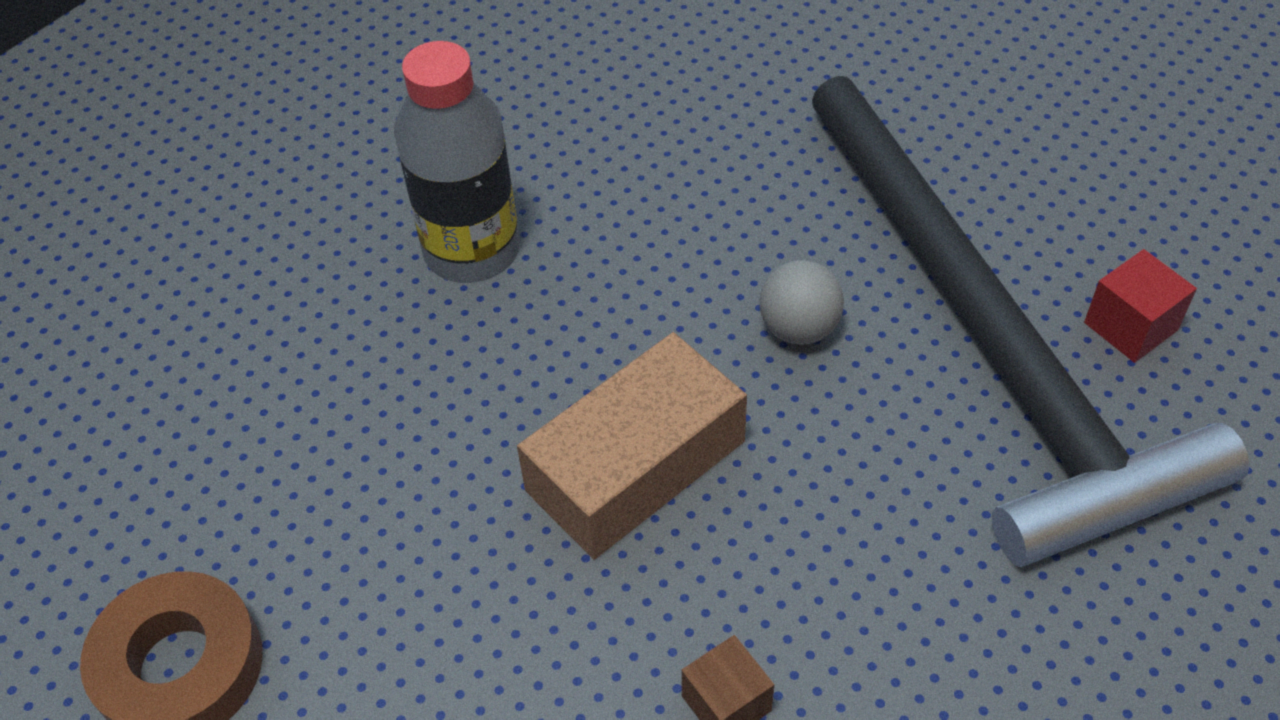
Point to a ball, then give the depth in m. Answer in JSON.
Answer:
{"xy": [801, 302], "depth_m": 0.639}

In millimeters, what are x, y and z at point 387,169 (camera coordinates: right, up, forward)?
(-136, 103, 749)

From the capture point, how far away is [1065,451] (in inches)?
23.93

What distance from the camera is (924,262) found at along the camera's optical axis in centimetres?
68.2

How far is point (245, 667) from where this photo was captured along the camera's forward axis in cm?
55.9

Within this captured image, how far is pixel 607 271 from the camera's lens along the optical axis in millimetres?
700

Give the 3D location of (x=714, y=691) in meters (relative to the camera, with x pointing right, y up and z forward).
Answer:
(0.029, -0.128, 0.536)

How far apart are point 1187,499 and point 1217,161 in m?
0.225

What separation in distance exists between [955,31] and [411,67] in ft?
1.129

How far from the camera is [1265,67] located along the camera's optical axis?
2.544 feet

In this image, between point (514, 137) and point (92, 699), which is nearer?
point (92, 699)

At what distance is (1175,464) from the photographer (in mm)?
591

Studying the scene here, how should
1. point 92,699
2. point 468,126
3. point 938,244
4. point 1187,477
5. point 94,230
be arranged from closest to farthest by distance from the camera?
point 92,699 < point 1187,477 < point 468,126 < point 938,244 < point 94,230

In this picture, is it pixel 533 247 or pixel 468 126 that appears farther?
pixel 533 247

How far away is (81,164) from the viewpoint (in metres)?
0.759

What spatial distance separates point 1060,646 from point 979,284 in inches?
6.90

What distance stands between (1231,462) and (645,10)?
421mm

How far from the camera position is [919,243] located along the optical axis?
26.85 inches
